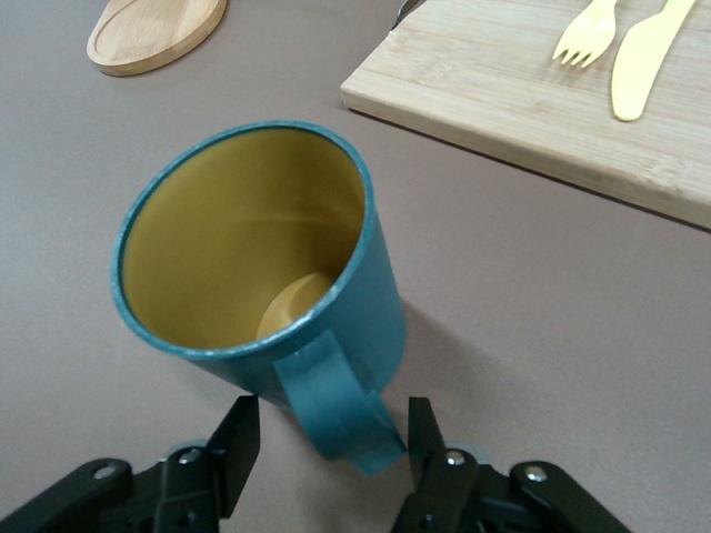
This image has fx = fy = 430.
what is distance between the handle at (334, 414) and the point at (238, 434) 0.044 meters
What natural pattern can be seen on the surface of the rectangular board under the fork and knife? Grain
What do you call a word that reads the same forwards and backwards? A word that reads the same in both directions is called a palindrome.
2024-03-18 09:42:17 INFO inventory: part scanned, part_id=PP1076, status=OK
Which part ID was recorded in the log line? Part ID PP1076
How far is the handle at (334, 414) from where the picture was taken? 0.107 meters
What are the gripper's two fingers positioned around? The fingers are positioned around the handle of the blue mug.
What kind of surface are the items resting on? They are resting on a plain, smooth greyish-brown surface.
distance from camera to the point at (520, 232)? 0.212 meters
